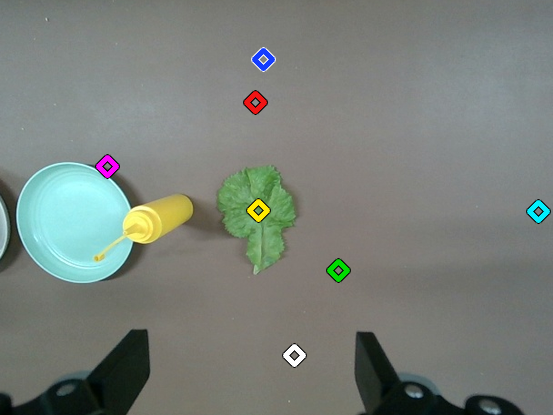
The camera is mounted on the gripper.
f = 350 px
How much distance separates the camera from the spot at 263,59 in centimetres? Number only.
52.3
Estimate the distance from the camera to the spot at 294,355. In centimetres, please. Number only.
59.4
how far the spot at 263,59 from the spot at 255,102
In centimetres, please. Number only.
6.4
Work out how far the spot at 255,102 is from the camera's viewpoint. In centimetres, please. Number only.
53.4
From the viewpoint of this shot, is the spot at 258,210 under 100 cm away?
yes
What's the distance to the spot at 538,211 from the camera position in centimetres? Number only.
52.2
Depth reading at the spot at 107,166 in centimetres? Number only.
57.1
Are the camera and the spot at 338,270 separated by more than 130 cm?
no
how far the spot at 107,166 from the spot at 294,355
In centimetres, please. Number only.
44.1
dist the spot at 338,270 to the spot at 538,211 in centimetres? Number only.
31.3
